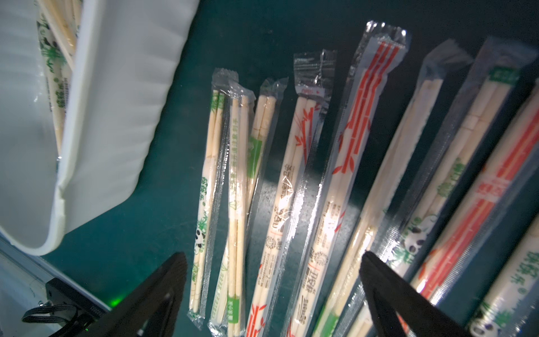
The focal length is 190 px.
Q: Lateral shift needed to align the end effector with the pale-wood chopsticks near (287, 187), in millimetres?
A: right 12 millimetres
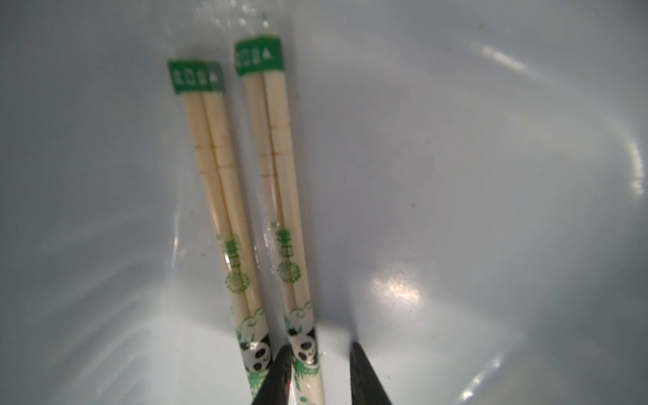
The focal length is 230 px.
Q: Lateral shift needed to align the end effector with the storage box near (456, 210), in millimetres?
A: right 40 millimetres
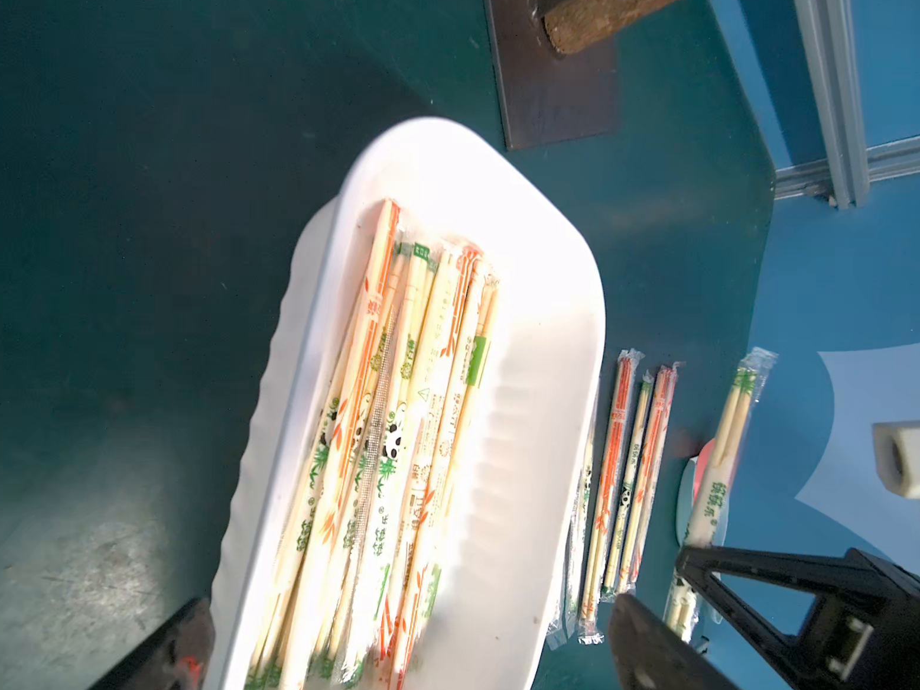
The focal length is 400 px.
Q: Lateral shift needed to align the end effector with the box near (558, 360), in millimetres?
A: right 78 millimetres
